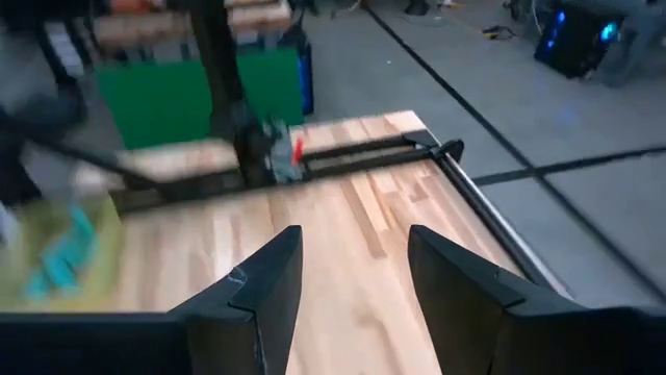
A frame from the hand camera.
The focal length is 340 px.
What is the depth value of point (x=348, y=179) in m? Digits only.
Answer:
0.67
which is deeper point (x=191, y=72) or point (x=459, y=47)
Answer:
point (x=459, y=47)
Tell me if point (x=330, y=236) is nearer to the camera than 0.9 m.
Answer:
Yes
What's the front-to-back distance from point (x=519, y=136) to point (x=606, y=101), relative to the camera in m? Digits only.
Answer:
0.34
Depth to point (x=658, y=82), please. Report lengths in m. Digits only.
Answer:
2.76
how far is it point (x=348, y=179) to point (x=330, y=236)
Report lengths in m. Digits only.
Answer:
0.15
